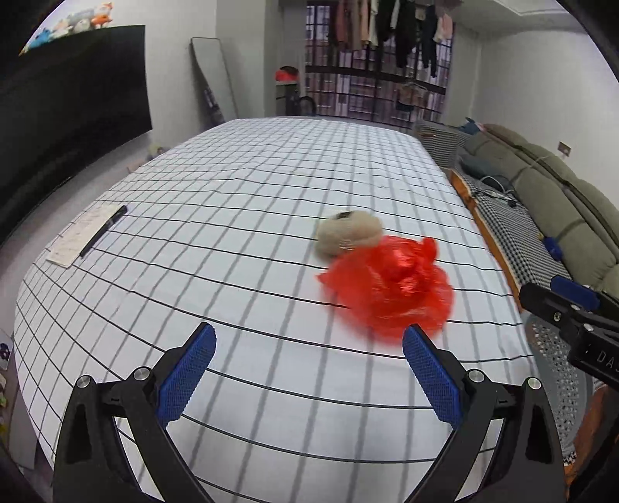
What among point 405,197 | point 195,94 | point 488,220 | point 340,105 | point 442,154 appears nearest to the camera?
point 405,197

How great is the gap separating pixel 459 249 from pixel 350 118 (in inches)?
151.58

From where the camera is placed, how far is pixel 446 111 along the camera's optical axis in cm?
272.1

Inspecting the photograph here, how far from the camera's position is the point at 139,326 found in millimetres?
192

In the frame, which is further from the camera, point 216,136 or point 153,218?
point 216,136

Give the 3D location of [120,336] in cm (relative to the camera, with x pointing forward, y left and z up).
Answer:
(17.9, 19.7, -8.1)

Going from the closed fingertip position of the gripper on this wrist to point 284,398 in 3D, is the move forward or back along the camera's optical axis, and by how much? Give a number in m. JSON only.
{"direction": "forward", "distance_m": 0.029}

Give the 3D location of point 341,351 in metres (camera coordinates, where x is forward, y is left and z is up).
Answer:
(0.192, -0.027, -0.080)

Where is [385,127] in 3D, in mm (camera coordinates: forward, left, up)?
(3249, -1217, 2117)

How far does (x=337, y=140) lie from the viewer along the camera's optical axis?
2.164ft

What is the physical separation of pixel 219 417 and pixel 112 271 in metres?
0.247

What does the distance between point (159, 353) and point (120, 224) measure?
288 millimetres

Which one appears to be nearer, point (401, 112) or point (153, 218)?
point (153, 218)

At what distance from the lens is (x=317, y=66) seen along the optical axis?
284.5 centimetres

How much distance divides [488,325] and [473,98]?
4140 mm

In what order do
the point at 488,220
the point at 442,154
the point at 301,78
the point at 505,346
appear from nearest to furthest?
the point at 505,346
the point at 488,220
the point at 442,154
the point at 301,78

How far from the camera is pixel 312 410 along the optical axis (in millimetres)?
154

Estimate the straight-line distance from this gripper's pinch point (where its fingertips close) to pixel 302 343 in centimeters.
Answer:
7.7

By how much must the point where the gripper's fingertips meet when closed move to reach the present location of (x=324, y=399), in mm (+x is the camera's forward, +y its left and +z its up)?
(30, -12, -74)

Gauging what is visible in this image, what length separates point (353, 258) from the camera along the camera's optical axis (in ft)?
0.673

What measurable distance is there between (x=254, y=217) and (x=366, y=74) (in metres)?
3.909

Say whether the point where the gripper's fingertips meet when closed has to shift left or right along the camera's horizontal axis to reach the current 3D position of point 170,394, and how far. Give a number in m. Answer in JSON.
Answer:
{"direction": "left", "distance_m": 0.048}

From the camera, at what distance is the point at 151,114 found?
3.875 feet

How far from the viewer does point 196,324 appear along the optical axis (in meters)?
0.203

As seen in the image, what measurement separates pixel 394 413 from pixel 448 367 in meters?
0.113

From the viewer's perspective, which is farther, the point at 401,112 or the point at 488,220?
the point at 401,112

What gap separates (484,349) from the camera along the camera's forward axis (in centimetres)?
18.5
